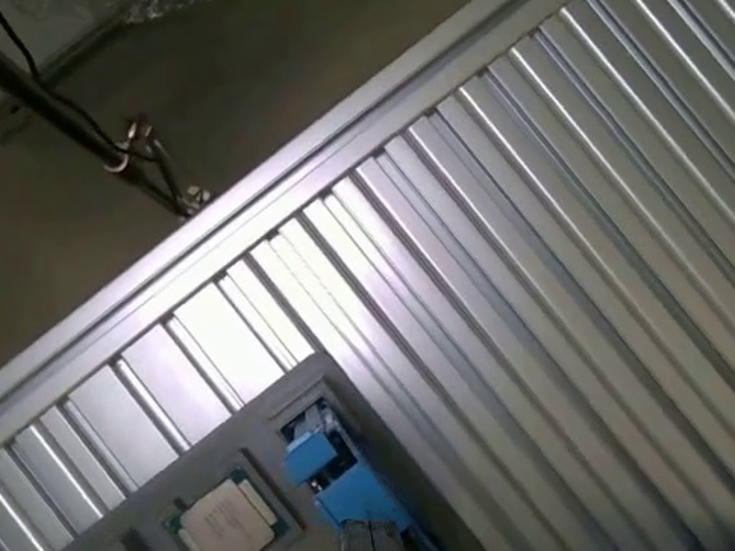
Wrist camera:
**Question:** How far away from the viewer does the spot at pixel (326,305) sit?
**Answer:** 34.9 cm.

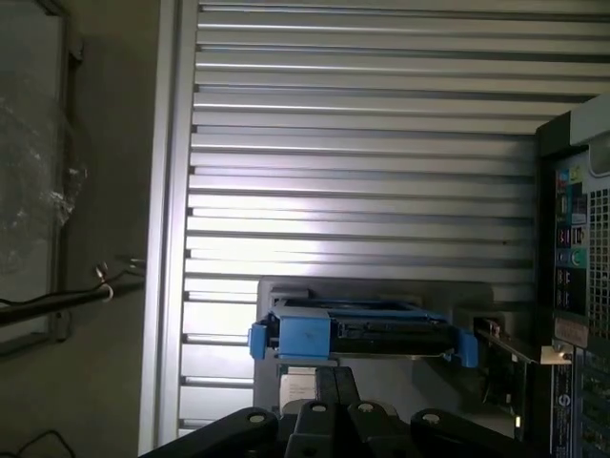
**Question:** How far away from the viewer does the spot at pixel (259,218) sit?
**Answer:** 35.4 cm.

